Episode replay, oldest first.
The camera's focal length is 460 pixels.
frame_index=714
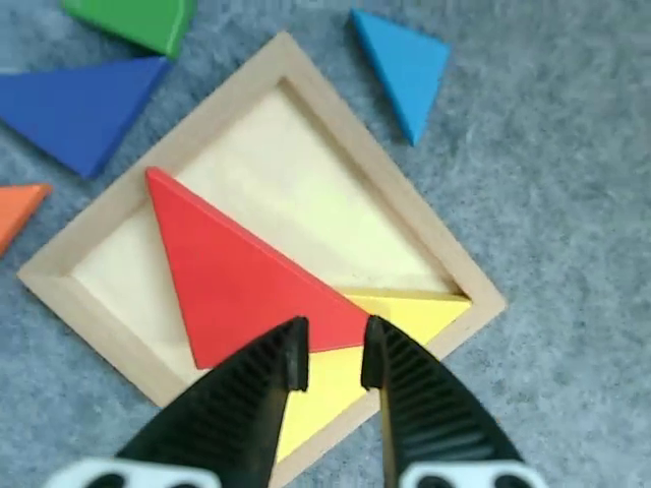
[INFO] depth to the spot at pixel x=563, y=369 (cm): 18.3
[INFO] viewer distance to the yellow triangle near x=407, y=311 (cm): 16.4
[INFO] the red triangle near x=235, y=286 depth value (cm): 15.1
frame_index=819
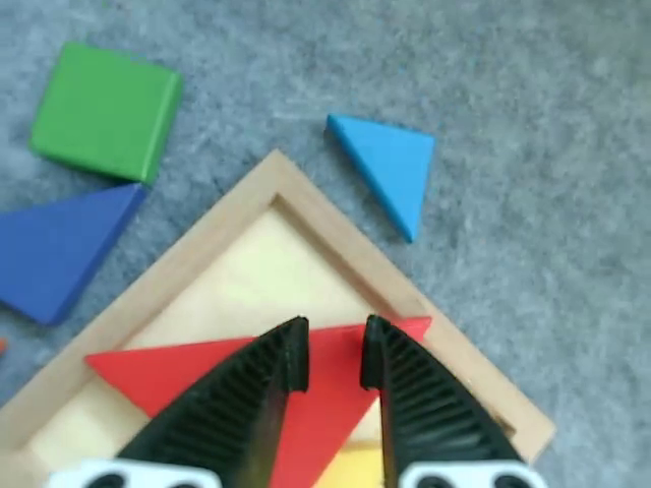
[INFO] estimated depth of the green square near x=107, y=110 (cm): 13.6
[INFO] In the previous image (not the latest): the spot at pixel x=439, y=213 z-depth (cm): 16.8
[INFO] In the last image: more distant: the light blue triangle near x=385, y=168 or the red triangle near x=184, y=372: light blue triangle
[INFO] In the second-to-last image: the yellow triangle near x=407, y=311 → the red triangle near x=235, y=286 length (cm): 6.1
